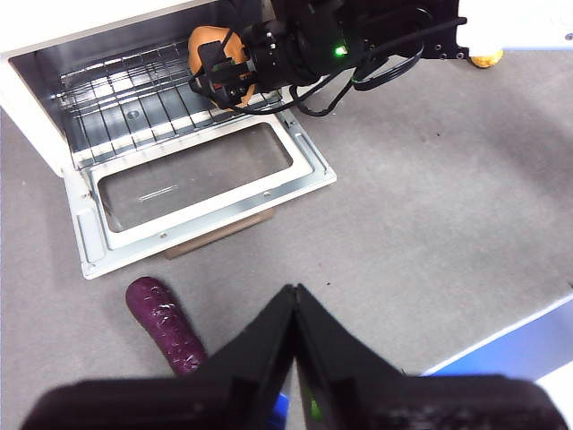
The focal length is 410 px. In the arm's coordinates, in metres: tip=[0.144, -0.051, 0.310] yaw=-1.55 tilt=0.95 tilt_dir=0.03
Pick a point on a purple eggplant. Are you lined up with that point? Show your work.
Purple eggplant: pixel (166, 324)
Spot straight below the gripper: below the image
Gap right in the image: about -0.130 m
Gap up in the image: about 0.092 m
Image right, in the arm's axes = (cos(yaw), sin(yaw)) = (cos(-1.55), sin(-1.55)) = (0.021, -1.000)
Image up, in the arm's axes = (-sin(yaw), cos(yaw)) = (1.000, 0.021)
Move = gap right * image right + gap up * image up = -0.130 * (0.021, -1.000) + 0.092 * (1.000, 0.021) = (0.089, 0.132) m
Goal = tip + move = (0.144, -0.051) + (0.089, 0.132) = (0.233, 0.081) m
Length of the move = sqrt(0.089^2 + 0.132^2) = 0.159 m
Lined up (within 0.02 m)? 0.159 >= 0.02, so no
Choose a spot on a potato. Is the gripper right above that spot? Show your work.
Potato: pixel (196, 47)
Spot straight below the gripper: below the image
Gap right in the image: about -0.106 m
Gap up in the image: about 0.357 m
Image right, in the arm's axes = (cos(yaw), sin(yaw)) = (cos(-1.55), sin(-1.55)) = (0.021, -1.000)
Image up, in the arm's axes = (-sin(yaw), cos(yaw)) = (1.000, 0.021)
Move = gap right * image right + gap up * image up = -0.106 * (0.021, -1.000) + 0.357 * (1.000, 0.021) = (0.355, 0.113) m
Goal = tip + move = (0.144, -0.051) + (0.355, 0.113) = (0.499, 0.062) m
Length of the move = sqrt(0.355^2 + 0.113^2) = 0.373 m
Lined up (within 0.02 m)? 0.373 >= 0.02, so no
